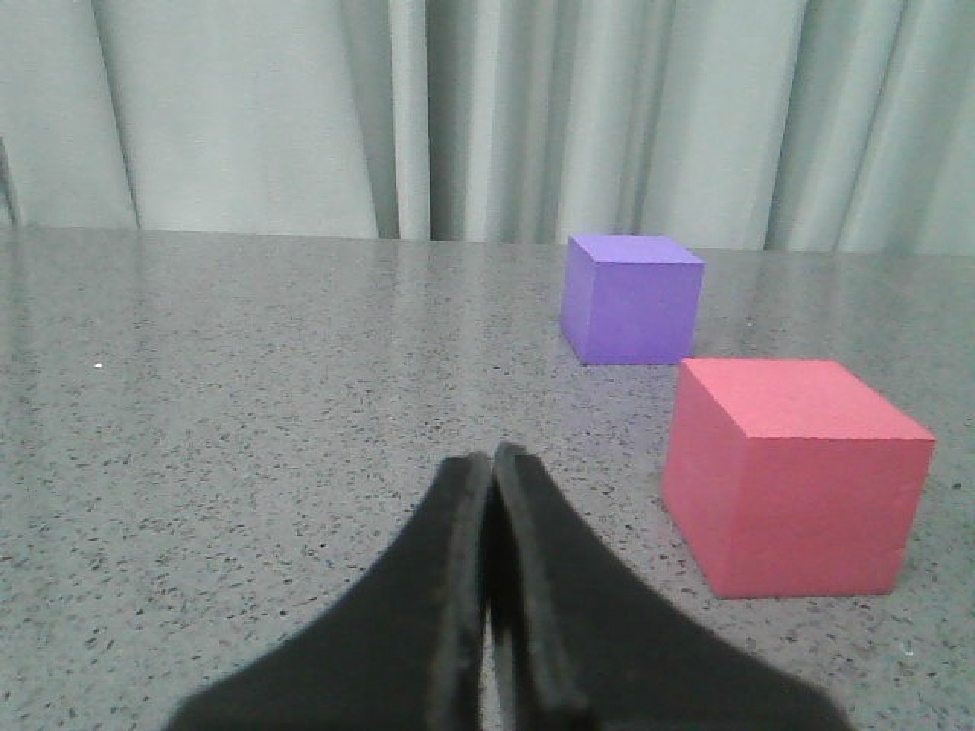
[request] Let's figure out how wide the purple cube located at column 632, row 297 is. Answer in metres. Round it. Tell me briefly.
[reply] Maybe 0.08 m.
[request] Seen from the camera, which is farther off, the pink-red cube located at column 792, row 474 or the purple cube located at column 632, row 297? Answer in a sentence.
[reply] The purple cube is more distant.
